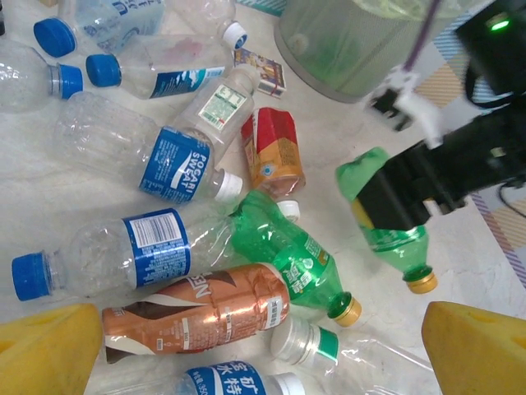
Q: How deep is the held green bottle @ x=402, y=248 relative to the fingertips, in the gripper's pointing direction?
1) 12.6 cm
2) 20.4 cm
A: 2
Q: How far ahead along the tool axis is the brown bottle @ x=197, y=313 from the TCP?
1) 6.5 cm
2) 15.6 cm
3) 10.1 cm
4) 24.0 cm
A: 3
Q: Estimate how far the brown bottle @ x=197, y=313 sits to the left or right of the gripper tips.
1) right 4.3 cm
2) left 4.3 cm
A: 2
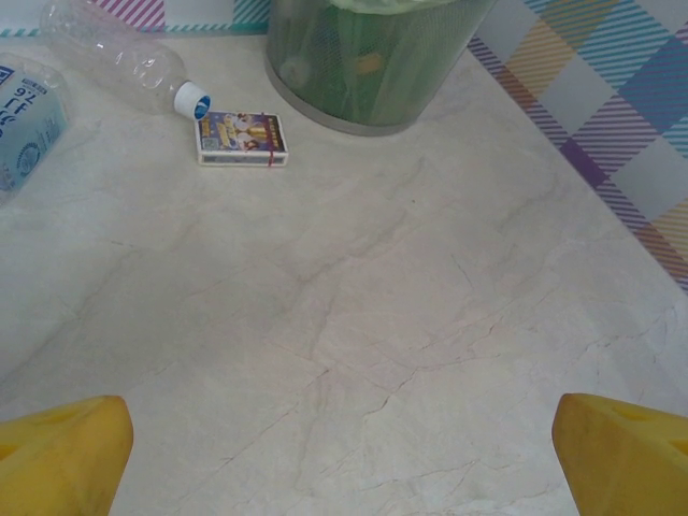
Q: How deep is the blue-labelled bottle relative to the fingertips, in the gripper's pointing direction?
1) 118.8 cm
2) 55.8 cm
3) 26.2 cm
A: 3
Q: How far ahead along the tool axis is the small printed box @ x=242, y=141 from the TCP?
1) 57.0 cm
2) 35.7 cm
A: 2
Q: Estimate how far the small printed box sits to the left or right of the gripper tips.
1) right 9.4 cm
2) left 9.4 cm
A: 2
